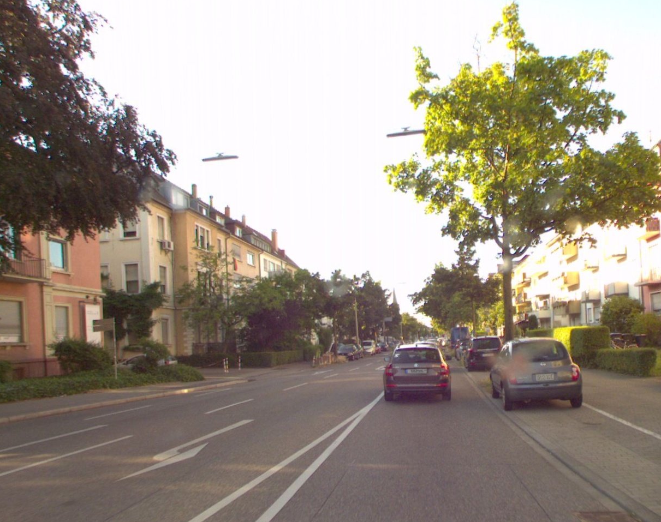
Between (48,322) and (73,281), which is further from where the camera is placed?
(73,281)

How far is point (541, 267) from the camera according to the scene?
199 ft

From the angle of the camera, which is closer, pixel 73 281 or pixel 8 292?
pixel 8 292

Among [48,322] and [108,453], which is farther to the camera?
[48,322]

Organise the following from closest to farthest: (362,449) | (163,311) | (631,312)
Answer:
(362,449)
(631,312)
(163,311)

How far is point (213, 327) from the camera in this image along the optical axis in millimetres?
36919

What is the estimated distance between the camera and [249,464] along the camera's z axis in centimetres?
660

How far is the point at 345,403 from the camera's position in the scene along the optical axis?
508 inches

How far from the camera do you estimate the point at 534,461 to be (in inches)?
245

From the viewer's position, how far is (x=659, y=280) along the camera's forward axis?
30177 mm

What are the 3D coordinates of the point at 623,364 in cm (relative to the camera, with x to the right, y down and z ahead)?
(1046, 360, 1757)

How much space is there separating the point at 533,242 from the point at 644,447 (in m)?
11.4

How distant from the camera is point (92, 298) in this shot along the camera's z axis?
31.6 metres

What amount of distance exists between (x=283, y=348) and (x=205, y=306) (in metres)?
7.22

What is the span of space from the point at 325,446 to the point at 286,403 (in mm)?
6011

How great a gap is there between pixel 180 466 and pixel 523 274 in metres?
69.1

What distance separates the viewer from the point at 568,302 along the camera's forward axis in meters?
48.1

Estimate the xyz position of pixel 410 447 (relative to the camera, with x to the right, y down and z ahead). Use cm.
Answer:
(117, 265, 729)

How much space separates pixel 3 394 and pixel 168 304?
21591 millimetres

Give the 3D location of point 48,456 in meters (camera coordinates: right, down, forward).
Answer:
(-4.25, 2.95, 8.19)

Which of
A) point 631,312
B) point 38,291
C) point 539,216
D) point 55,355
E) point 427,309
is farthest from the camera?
point 427,309

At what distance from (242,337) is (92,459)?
39.3 meters

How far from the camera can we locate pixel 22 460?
26.1 ft
